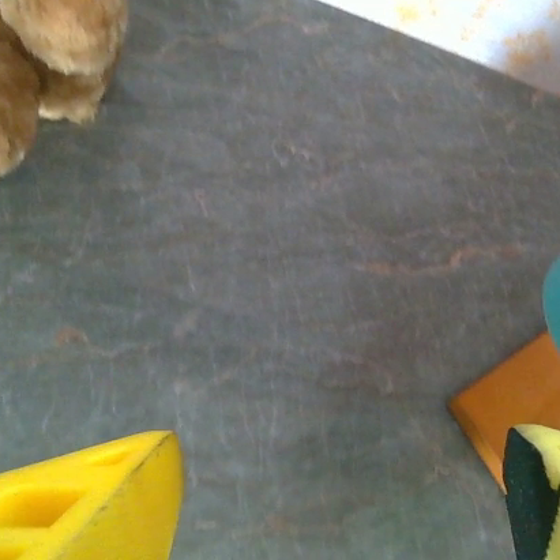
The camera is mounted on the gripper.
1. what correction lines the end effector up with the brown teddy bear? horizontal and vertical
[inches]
left: 6.5 inches and up: 2.7 inches
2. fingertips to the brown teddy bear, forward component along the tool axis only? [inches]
9.1 inches
